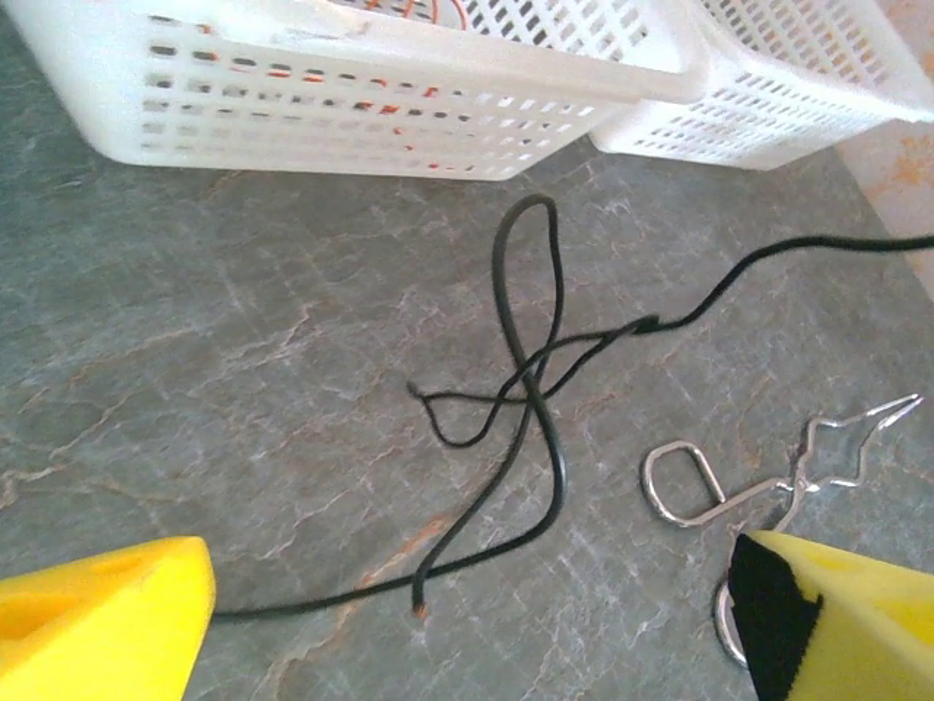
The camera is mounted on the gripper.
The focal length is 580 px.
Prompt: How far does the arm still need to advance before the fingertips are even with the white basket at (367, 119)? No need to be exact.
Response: Approximately 15 cm.

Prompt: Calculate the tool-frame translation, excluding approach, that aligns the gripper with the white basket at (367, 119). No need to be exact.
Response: 4 cm to the left, 6 cm up.

